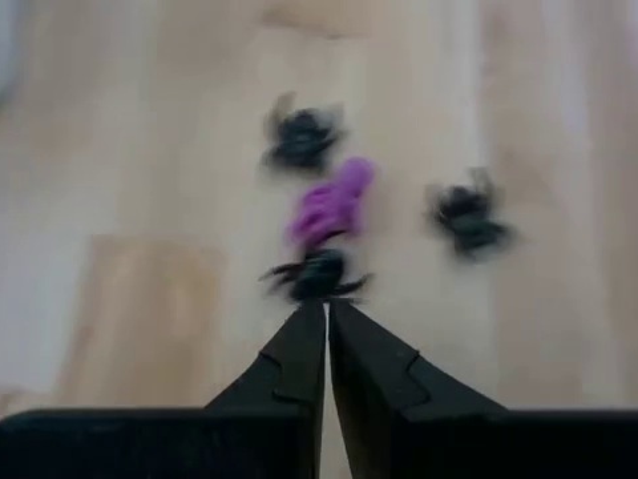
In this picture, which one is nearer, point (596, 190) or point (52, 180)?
point (52, 180)

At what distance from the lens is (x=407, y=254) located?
148mm

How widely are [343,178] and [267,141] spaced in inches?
1.19

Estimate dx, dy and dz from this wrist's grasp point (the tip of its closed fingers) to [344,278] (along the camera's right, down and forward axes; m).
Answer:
(0.006, -0.007, 0.032)

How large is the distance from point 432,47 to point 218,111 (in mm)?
90

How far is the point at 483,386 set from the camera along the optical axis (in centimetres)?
13.9

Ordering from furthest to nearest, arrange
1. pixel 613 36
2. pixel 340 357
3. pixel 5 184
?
pixel 613 36 > pixel 5 184 > pixel 340 357

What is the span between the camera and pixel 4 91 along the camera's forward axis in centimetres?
14.0

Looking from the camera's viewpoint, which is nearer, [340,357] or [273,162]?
[340,357]

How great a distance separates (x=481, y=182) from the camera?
0.16 meters

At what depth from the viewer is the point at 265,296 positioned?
136 mm

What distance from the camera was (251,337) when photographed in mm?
131

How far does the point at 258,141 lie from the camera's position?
0.15m

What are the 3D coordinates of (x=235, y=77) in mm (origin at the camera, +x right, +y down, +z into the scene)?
(-31, -60, 158)

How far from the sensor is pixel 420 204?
0.15 m

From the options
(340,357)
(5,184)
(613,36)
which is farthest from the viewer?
(613,36)

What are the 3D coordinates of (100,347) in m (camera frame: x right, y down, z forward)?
(-0.065, 0.032, 0.123)

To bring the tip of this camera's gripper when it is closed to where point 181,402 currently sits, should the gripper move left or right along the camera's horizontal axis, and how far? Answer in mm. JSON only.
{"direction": "left", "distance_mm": 42}

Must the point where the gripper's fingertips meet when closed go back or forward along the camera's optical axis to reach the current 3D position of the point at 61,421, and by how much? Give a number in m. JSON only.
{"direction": "back", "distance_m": 0.077}

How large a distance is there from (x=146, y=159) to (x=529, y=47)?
0.525 feet

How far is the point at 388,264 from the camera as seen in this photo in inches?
5.73

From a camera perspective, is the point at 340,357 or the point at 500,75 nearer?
the point at 340,357

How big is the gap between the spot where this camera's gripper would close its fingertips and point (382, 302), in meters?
0.04

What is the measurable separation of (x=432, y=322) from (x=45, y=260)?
0.12m

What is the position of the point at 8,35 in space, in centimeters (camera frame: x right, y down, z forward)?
(-10.9, -7.2, 14.2)

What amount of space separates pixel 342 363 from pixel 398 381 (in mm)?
23

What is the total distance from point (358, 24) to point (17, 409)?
0.18m
